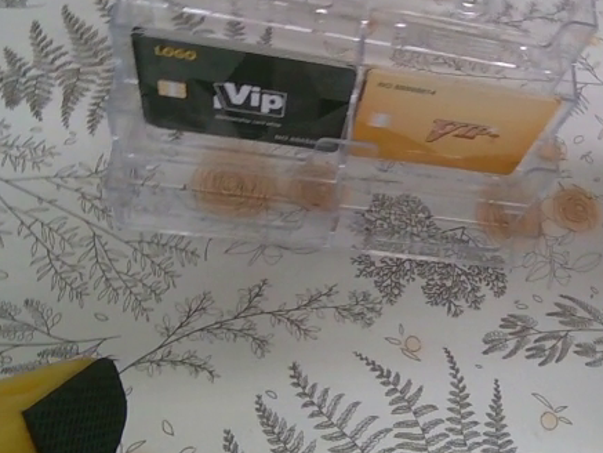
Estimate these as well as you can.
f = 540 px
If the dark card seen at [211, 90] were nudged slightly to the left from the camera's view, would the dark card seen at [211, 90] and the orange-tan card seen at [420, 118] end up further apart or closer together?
further apart

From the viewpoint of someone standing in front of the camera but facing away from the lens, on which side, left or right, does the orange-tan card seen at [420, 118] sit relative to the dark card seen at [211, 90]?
right

